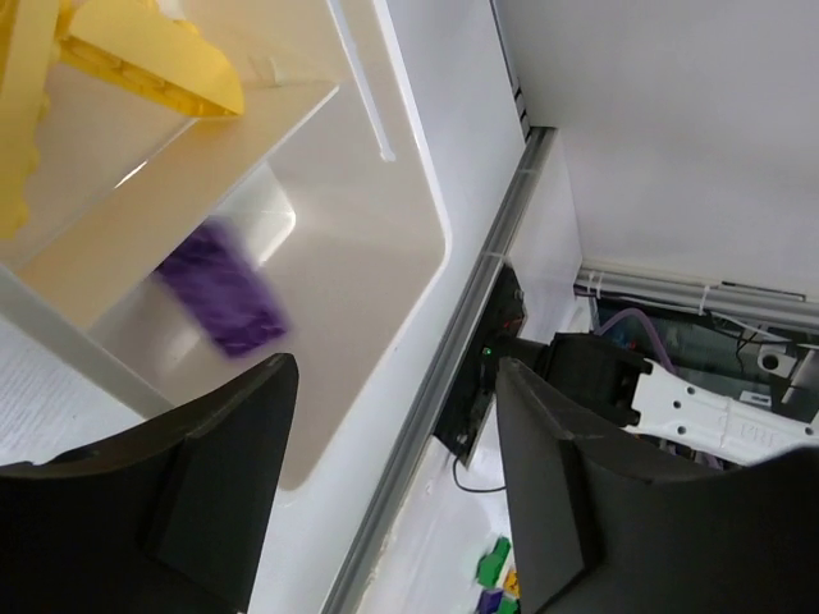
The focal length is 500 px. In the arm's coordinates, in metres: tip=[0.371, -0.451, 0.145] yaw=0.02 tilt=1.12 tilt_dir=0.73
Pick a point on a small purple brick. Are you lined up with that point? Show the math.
Small purple brick: pixel (206, 271)
Spot straight below the gripper: (153, 309)
Gap right in the image ~ 0.008 m
Gap up in the image ~ 0.018 m
Image right, in the arm's axes = (cos(yaw), sin(yaw)) = (cos(0.02), sin(0.02)) = (1.000, 0.020)
Image up, in the arm's axes = (-sin(yaw), cos(yaw)) = (-0.020, 1.000)
Move = gap right * image right + gap up * image up = 0.008 * (1.000, 0.020) + 0.018 * (-0.020, 1.000) = (0.008, 0.018) m
Goal = tip + move = (0.371, -0.451) + (0.008, 0.018) = (0.379, -0.433) m
Length of the move = sqrt(0.008**2 + 0.018**2) = 0.01970 m
Lined up (within 0.02 m)? 0.01970 < 0.02, so yes
